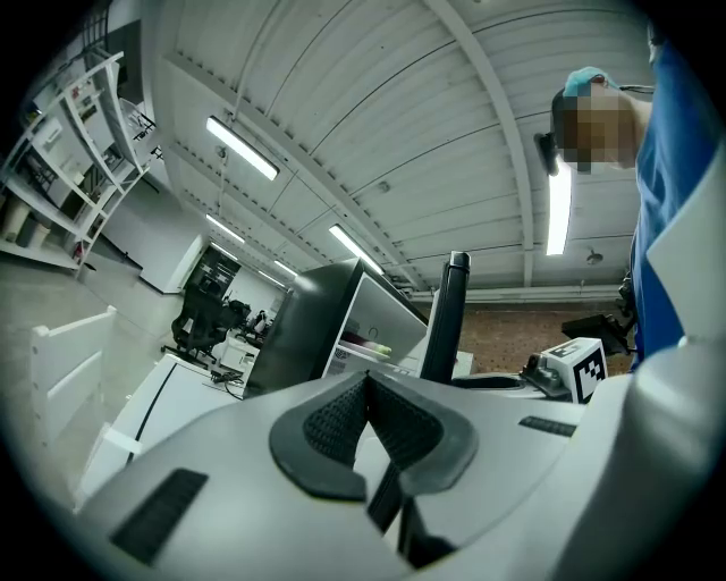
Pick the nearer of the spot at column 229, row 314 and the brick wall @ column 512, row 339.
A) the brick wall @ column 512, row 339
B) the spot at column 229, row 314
A

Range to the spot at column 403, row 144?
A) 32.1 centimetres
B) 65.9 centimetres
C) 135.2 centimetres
C

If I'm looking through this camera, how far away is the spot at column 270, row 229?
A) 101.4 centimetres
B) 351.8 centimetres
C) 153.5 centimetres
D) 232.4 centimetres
B

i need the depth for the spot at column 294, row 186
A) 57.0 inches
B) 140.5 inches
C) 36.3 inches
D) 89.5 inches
D

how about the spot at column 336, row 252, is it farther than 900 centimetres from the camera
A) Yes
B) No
B

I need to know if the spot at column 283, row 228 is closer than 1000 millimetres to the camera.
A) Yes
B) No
B

